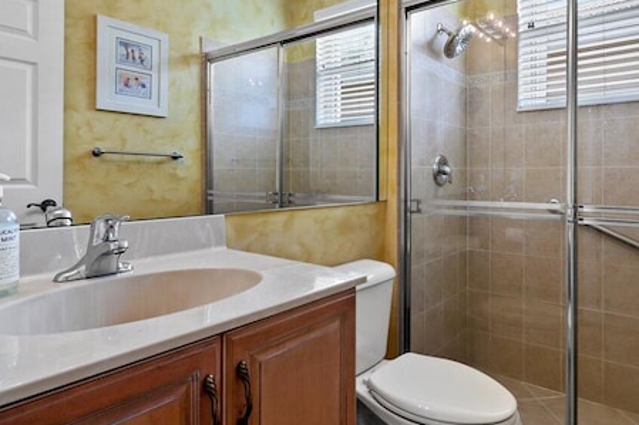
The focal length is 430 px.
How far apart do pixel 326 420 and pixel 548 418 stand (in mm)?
1372

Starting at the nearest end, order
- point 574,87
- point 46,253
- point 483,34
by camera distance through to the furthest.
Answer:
point 46,253
point 574,87
point 483,34

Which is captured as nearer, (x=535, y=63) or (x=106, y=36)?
(x=106, y=36)

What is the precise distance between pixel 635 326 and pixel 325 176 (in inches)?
57.6

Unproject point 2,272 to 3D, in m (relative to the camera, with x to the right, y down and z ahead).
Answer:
(-0.54, 0.10, 0.82)

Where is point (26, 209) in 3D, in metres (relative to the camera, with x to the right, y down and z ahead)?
(-0.60, -0.01, 0.98)

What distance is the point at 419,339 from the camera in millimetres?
2060

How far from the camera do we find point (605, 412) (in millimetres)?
1772

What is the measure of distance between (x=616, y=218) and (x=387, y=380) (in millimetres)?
1126

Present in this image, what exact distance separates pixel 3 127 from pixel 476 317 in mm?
1987

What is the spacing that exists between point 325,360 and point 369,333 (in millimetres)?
667

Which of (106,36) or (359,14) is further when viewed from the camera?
(359,14)

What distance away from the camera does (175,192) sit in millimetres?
1186

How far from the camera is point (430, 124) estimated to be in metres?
1.97

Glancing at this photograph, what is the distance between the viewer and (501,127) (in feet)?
6.40

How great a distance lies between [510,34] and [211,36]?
1.35 m

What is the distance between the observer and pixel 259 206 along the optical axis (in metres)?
1.41

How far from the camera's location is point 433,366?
1467 mm

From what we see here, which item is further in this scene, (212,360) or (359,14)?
(359,14)

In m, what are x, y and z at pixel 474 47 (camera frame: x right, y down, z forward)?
(0.73, -0.78, 1.90)

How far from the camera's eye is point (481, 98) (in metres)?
1.97

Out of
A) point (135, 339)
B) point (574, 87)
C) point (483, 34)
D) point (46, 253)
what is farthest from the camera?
point (483, 34)

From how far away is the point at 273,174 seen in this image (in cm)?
147
